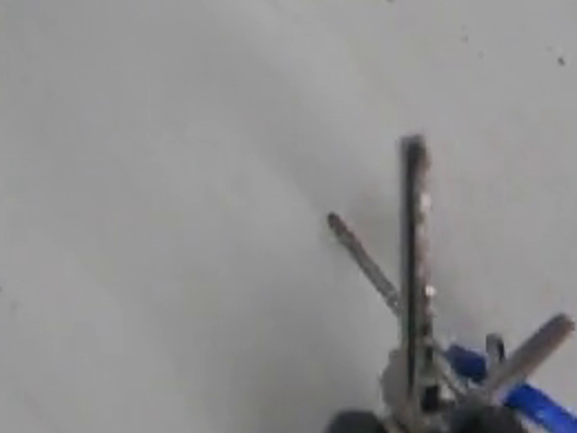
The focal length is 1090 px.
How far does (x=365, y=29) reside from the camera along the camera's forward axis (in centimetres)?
20.8

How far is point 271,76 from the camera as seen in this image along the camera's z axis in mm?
203

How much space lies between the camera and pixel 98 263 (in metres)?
0.191

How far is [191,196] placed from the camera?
0.642 ft

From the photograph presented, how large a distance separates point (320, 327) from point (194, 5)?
6.4 cm

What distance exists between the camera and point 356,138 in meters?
0.202

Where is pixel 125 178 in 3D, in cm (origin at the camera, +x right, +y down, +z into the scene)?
(-2.8, -0.7, 19.5)

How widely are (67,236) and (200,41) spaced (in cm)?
4.3

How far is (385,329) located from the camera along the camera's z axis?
19.3 centimetres

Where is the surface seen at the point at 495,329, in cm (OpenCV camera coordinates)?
(3.8, 2.1, 19.6)

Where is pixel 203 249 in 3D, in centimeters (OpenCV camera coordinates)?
(-1.5, 0.6, 19.3)

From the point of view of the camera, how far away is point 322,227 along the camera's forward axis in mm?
197

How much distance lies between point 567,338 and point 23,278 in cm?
9.5

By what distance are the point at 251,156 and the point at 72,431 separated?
0.055 meters

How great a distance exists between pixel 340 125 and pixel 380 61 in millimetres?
15

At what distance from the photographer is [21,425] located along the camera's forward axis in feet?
0.601

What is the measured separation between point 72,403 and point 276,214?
46mm

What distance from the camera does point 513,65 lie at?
209 mm
